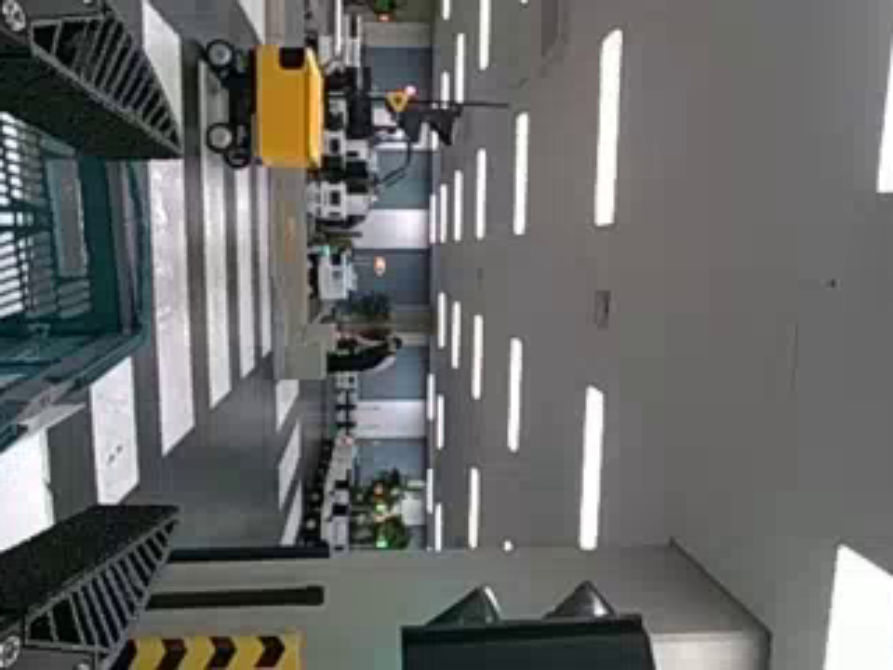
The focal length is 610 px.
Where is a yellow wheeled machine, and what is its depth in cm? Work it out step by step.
Position in the image: (269, 132)
Opposite edges: (263, 46), (263, 163)
Apparent size = 163 - 46 = 117 px
Real size: about 72.8 cm
Depth = focal length * real size / apparent size = 610 * 72.8 / 117 = 379.6 cm
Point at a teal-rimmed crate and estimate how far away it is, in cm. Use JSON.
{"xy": [26, 235], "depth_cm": 45.5}
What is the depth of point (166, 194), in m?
3.135
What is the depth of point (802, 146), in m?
2.266
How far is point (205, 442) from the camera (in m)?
3.886
